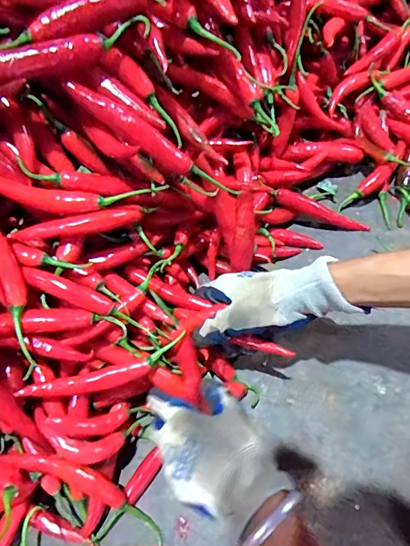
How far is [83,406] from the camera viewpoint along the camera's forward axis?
36.4 cm

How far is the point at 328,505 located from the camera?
15.18 inches

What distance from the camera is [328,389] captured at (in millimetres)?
427

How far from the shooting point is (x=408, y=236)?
19.34 inches

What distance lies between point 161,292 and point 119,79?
0.662 feet

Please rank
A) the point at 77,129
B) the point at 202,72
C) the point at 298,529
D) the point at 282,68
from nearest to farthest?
the point at 298,529 < the point at 77,129 < the point at 202,72 < the point at 282,68

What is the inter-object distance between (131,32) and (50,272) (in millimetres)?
215

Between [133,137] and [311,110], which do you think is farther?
[311,110]

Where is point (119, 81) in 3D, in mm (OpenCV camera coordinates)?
(-74, -166, 342)

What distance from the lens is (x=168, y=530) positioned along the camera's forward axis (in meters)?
0.38

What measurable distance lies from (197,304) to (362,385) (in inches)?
7.87

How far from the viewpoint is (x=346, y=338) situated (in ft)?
1.48

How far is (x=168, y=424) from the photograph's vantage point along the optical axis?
0.33 metres

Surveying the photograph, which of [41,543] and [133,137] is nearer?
[133,137]

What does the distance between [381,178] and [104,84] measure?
343 millimetres

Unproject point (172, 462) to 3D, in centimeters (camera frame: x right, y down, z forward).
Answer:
(-2.6, 15.5, 32.2)

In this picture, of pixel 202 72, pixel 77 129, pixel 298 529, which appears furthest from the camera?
pixel 202 72

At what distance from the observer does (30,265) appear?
344 millimetres

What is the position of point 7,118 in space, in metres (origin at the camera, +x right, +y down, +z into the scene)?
(-0.168, -0.131, 0.335)

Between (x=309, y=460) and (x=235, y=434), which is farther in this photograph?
(x=309, y=460)

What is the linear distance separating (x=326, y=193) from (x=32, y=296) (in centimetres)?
37.4

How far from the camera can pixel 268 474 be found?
30.0 cm

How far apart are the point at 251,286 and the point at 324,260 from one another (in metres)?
0.07
